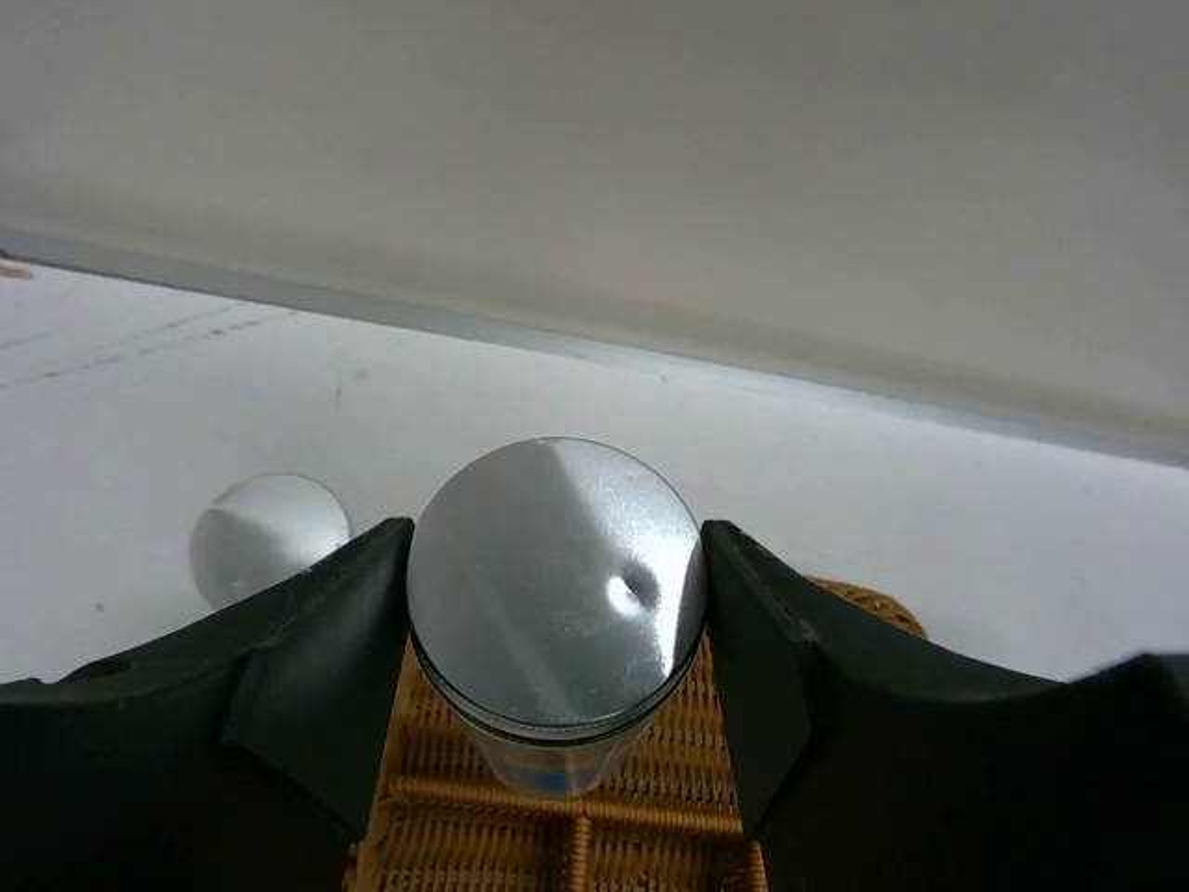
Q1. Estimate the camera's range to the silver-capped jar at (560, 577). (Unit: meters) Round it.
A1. about 0.13m

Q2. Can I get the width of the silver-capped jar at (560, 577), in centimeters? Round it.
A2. about 5cm

